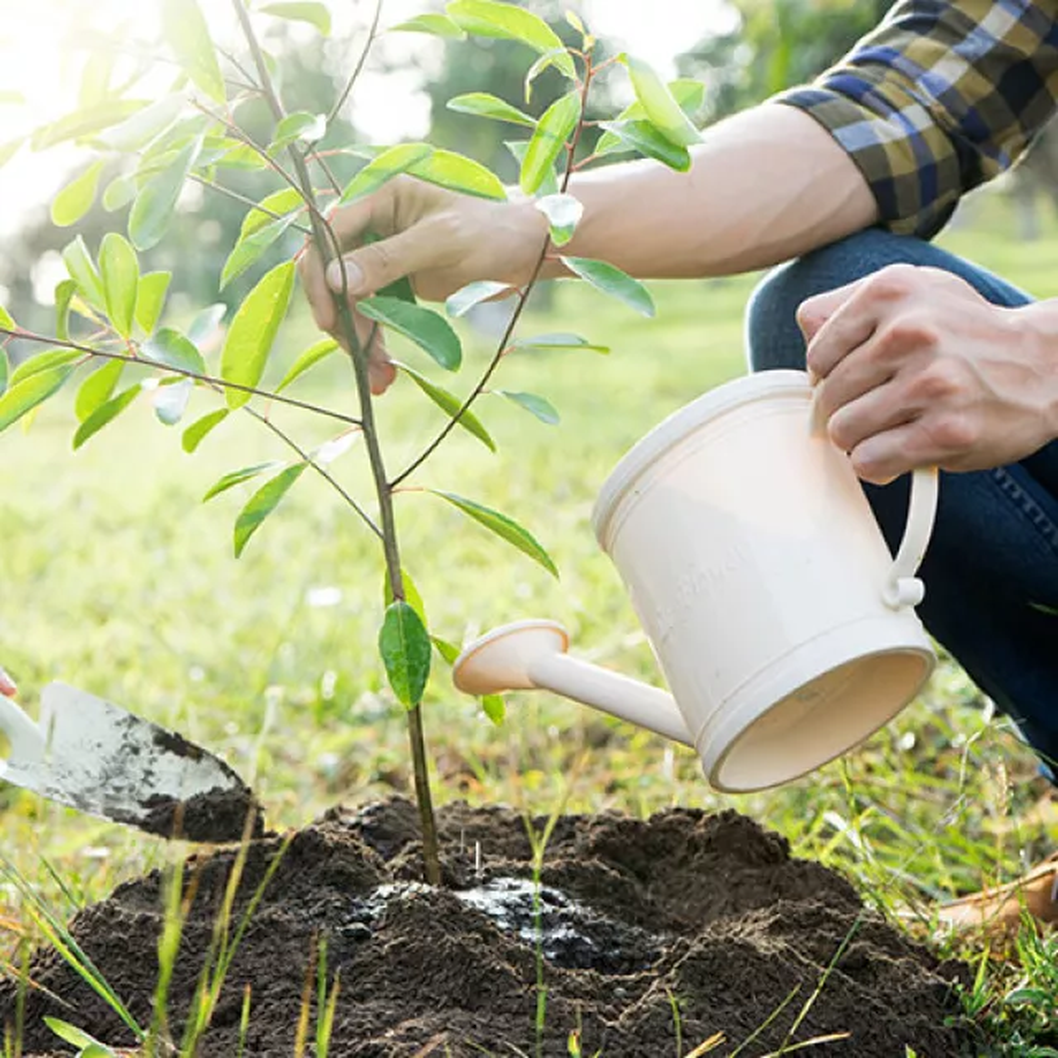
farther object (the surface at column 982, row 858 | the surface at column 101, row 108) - The surface at column 982, row 858
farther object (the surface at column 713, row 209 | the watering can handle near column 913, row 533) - The surface at column 713, row 209
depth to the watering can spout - 90.6 cm
